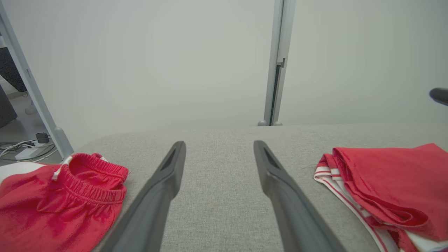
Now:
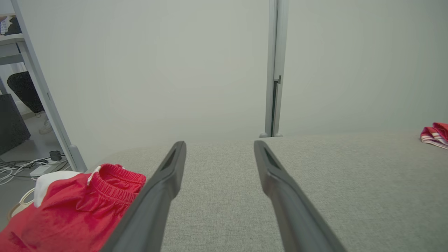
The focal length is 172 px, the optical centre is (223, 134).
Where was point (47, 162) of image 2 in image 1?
[33, 145]
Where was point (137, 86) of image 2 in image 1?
[125, 65]
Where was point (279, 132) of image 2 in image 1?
[278, 120]
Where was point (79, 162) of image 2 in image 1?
[65, 146]
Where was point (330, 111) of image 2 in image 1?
[334, 100]
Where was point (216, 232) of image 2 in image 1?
[209, 240]
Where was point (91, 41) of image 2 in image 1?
[73, 11]
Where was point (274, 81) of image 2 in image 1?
[277, 65]
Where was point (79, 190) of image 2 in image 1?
[39, 188]
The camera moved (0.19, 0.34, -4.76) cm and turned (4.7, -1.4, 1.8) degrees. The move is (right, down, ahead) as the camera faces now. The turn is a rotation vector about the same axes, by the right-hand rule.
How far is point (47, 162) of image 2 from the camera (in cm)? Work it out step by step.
Same point in image 1: (33, 145)
Lens distortion: too large to triangulate
Estimated depth ≈ 120.9 cm
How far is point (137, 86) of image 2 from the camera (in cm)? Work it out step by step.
Same point in image 1: (125, 65)
Lens distortion: small
Corrected for the turn = (125, 65) rotated by (-4.7, 1.4, -1.8) degrees = (131, 85)
Parallax in x = 131 - 137 = -6 px, too small to triangulate
Estimated depth ≈ 74.6 cm
